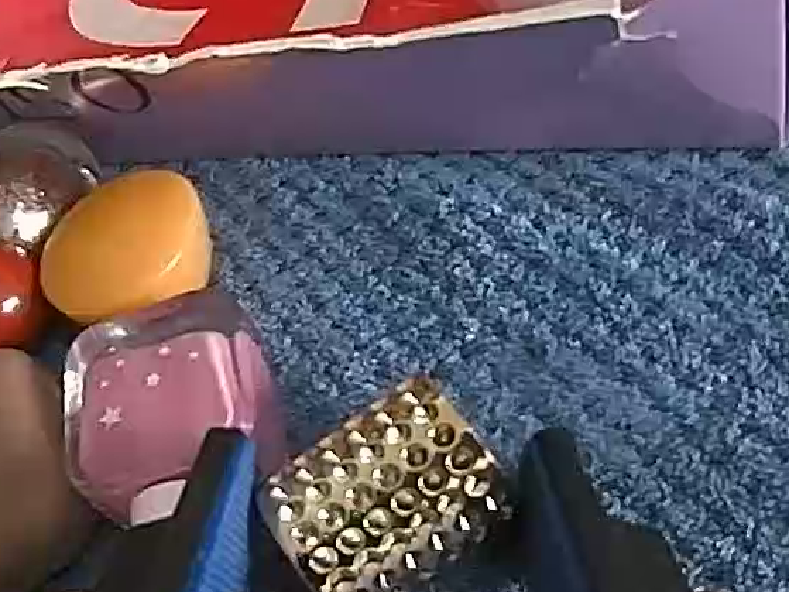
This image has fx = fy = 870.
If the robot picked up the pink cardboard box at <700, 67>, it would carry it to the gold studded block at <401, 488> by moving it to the left in the frame.
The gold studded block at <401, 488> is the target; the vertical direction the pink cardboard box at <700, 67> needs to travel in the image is down.
